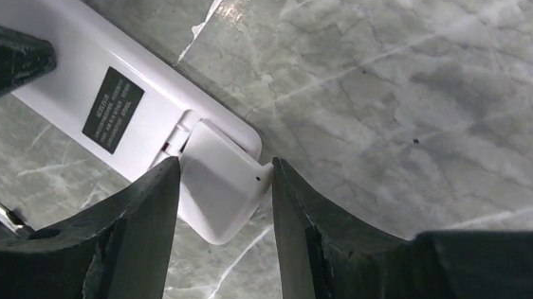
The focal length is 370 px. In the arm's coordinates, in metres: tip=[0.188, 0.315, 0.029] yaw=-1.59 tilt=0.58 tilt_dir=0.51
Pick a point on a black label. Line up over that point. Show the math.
Black label: pixel (119, 95)
Where the gripper would land: (224, 167)
Error right in the picture ≈ -0.043 m
Error up in the picture ≈ 0.027 m
Picture right, in the arm's axes = (cos(yaw), sin(yaw)) = (cos(-1.59), sin(-1.59)) = (-0.019, -1.000)
Picture up, in the arm's axes = (-sin(yaw), cos(yaw)) = (1.000, -0.019)
Move = error right × picture right + error up × picture up = -0.043 × (-0.019, -1.000) + 0.027 × (1.000, -0.019) = (0.028, 0.042) m
Goal = tip + move = (0.188, 0.315) + (0.028, 0.042) = (0.216, 0.357) m
Length of the move = √(0.028² + 0.042²) = 0.050 m
Lined up to begin with (within 0.02 m)? 0.050 ≥ 0.02, so no
